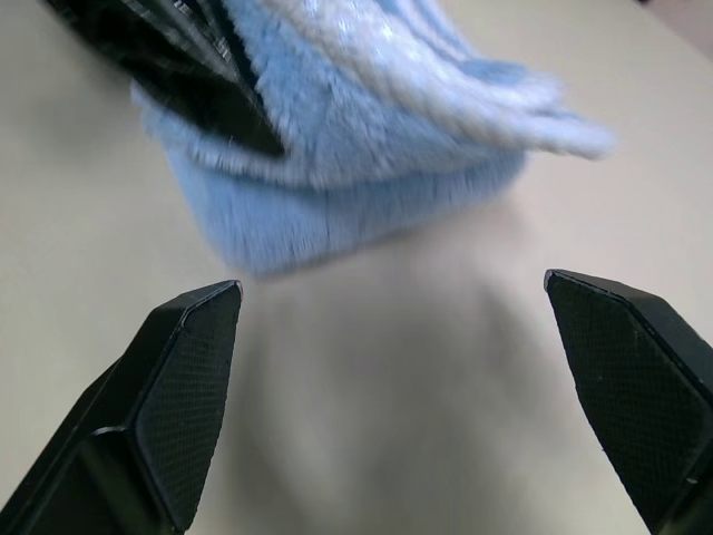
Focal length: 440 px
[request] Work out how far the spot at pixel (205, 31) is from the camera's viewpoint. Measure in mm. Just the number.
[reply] 84
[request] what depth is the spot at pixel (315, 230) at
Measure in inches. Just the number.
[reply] 5.3
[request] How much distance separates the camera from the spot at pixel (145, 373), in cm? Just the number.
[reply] 6.3
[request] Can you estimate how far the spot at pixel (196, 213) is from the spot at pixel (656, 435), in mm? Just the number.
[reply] 122
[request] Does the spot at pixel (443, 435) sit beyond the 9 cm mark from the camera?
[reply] yes
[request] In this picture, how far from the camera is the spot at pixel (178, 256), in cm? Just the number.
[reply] 12.6
